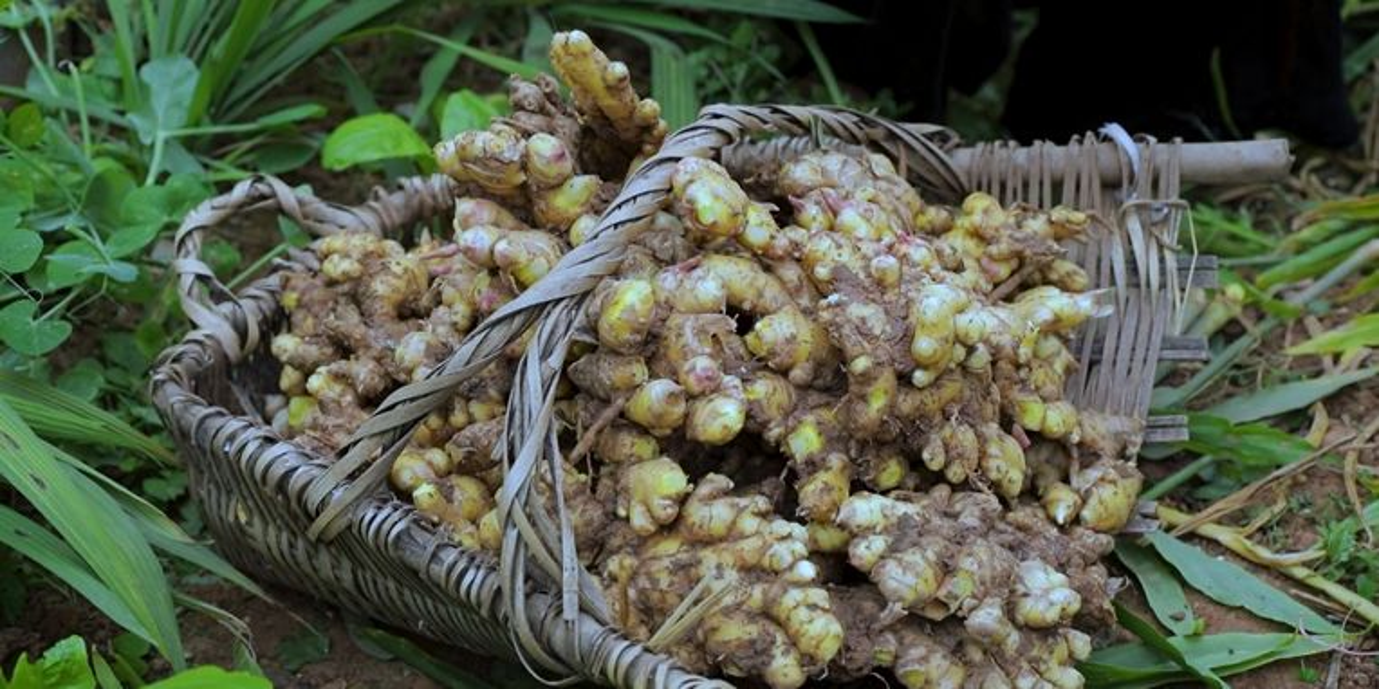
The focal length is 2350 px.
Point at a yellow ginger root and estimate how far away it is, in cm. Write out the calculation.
Pixel: (971, 558)
Endpoints: (838, 522), (1105, 587)
Apparent size = √((1105 − 838)² + (587 − 522)²) = 275 px
Physical size ≈ 14.3 cm
Distance = focal length × physical size / apparent size = 2350 × 14.3 / 275 = 122.2 cm
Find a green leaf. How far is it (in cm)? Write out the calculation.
Pixel: (1237, 587)
Endpoints: (1147, 538), (1338, 632)
Apparent size = √((1338 − 1147)² + (632 − 538)²) = 213 px
Physical size ≈ 12.6 cm
Distance = focal length × physical size / apparent size = 2350 × 12.6 / 213 = 139.0 cm
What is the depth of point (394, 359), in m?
1.342
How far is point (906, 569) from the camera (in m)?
1.191
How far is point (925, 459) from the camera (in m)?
1.268
